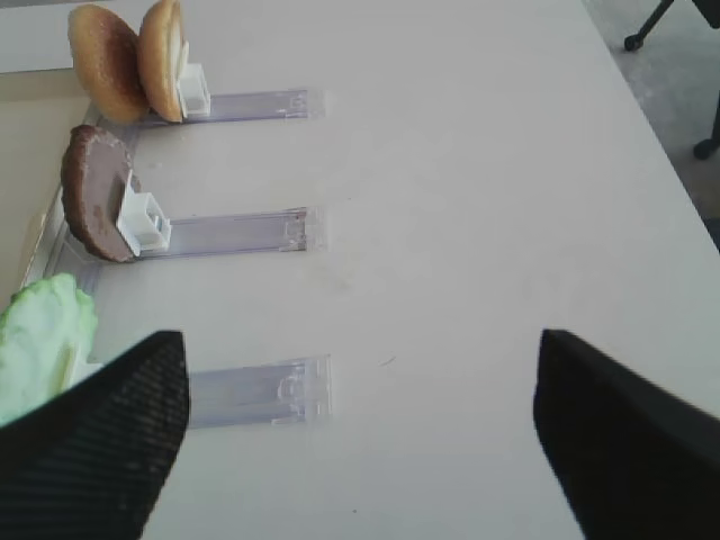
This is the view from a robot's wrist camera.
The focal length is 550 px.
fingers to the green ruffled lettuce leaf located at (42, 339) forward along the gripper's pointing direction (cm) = 13.2
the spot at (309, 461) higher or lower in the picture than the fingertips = lower
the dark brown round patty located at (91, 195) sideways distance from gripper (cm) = left: 16.3
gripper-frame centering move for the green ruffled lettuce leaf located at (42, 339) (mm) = left: 155; down: 71
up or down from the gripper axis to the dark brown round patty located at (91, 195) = down
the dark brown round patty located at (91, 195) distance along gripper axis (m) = 0.222
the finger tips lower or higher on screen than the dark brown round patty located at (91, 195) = lower
